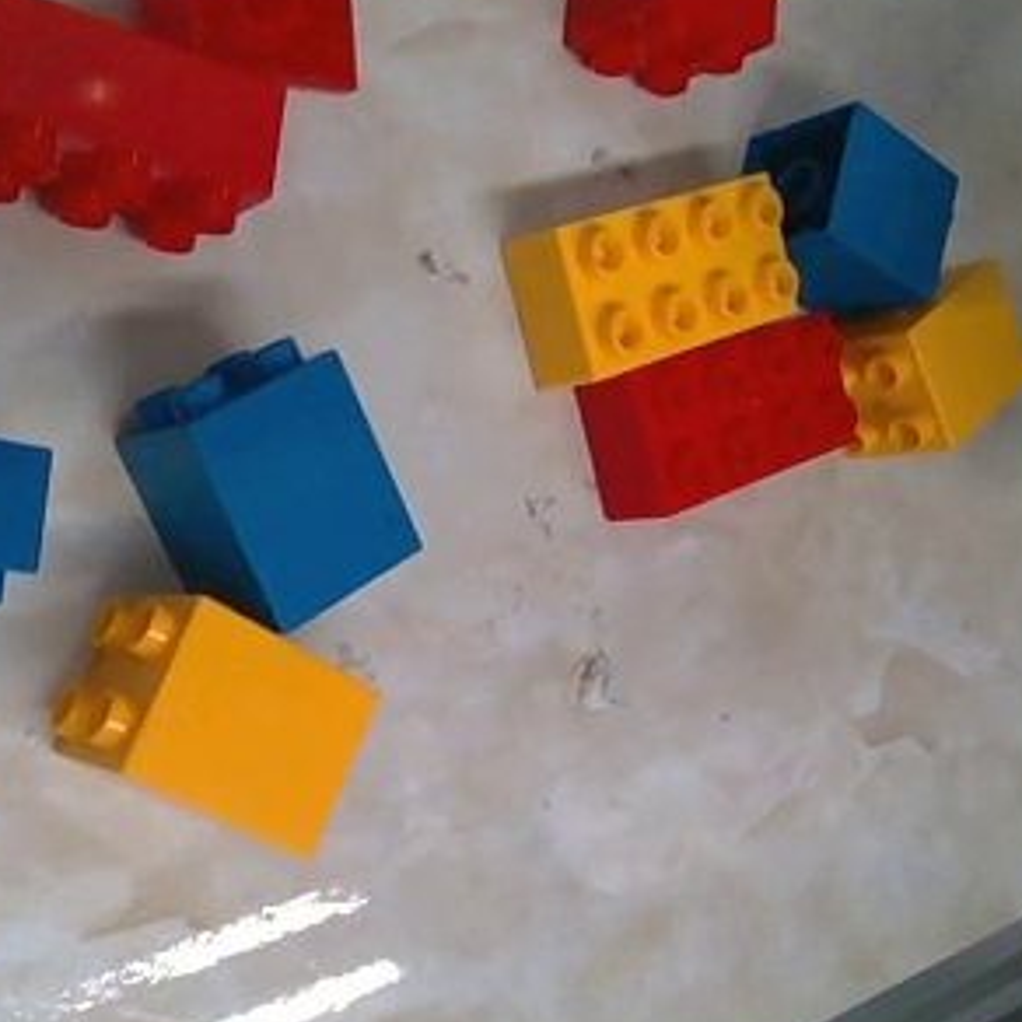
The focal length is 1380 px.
Sliding a ruler held flat across the picture from its bottom edge upward, which of the blue lego @ x=253, y=463 or the yellow lego @ x=201, y=705 does the ruler reach first?
The yellow lego.
If the image were rotated by two quarter turns, would the blue lego @ x=253, y=463 sit on the left or right?
Right.
